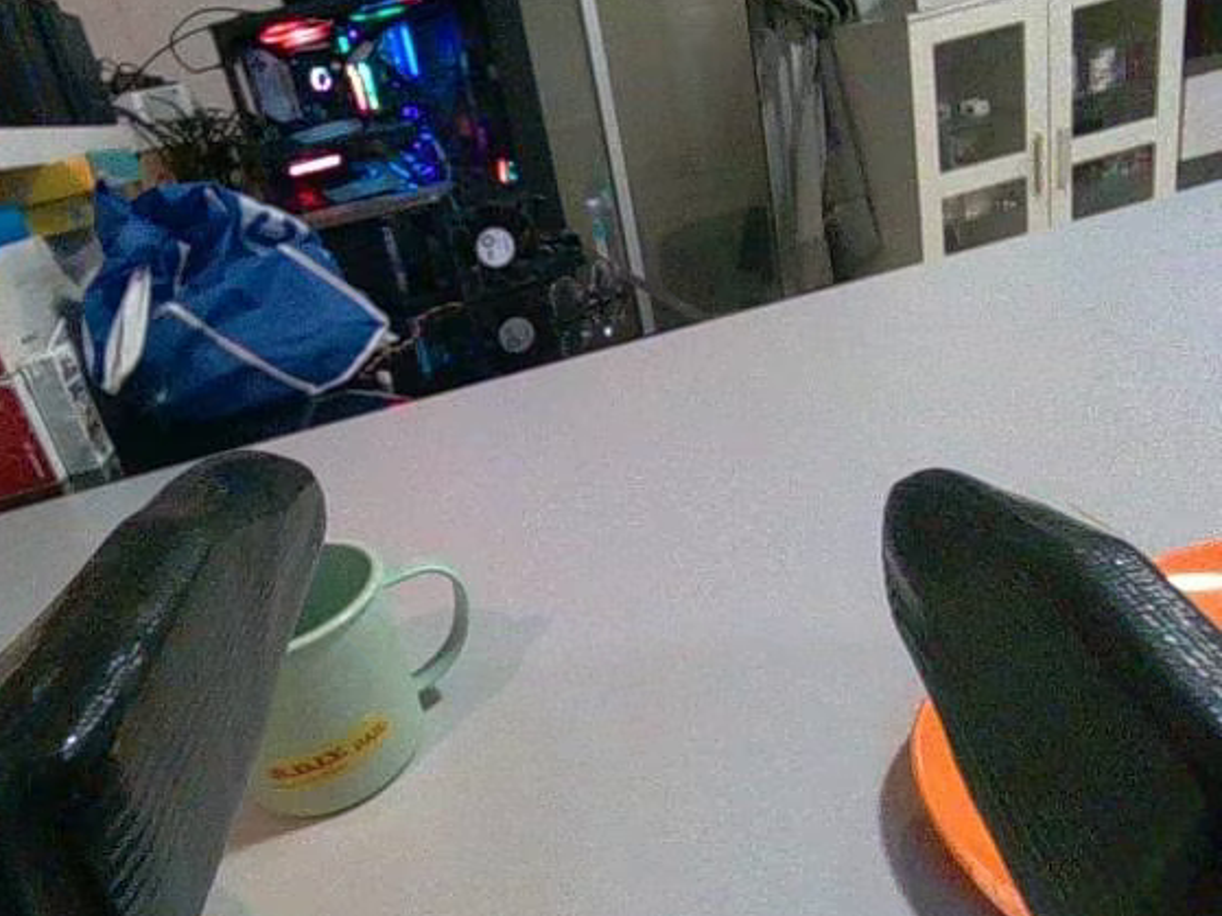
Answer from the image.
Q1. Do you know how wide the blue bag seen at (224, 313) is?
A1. Best guess: 25.5 cm.

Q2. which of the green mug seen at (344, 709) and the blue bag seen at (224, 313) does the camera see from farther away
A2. Looks like the blue bag.

